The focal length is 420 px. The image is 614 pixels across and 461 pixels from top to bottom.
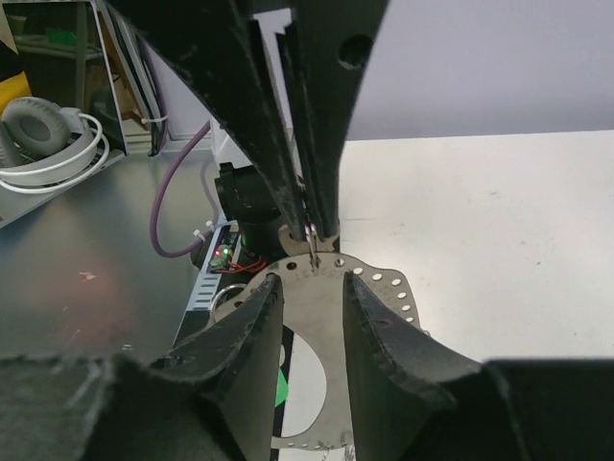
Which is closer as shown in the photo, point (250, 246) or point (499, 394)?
point (499, 394)

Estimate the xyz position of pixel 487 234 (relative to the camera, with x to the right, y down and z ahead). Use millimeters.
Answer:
(225, 5, 508)

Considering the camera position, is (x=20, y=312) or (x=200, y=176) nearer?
(x=20, y=312)

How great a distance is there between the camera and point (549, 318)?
1.352 ft

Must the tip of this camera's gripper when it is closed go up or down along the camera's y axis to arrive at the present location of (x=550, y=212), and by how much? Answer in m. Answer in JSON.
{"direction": "up", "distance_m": 0.042}

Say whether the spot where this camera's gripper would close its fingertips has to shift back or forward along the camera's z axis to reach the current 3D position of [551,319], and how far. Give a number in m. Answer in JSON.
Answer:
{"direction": "forward", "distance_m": 0.261}

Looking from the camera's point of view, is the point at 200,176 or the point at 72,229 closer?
the point at 72,229

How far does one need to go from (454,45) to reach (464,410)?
0.711m

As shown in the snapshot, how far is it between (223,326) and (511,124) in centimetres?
74.9

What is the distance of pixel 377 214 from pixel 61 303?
0.410 m

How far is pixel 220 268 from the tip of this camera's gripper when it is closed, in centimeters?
38.1

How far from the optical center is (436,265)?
480mm

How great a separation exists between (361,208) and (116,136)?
44.8 centimetres

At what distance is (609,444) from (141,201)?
673mm

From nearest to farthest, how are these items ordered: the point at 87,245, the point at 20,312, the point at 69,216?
the point at 20,312, the point at 87,245, the point at 69,216

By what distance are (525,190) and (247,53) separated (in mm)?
569

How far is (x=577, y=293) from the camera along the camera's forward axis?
1.411ft

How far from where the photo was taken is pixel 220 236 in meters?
0.560

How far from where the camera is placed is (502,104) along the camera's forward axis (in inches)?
27.16

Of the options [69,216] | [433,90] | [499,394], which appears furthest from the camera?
[433,90]

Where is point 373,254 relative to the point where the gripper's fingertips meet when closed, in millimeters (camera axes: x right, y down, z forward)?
(80, 10, 356)

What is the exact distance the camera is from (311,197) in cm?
12.8

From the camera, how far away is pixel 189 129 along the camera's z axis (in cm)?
78.0

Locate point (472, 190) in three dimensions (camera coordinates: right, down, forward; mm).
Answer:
(232, -56, 575)

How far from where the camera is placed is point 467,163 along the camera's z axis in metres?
0.625

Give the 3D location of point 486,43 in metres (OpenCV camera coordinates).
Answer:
(0.280, -0.290, 0.635)

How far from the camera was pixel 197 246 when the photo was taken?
1.805 ft
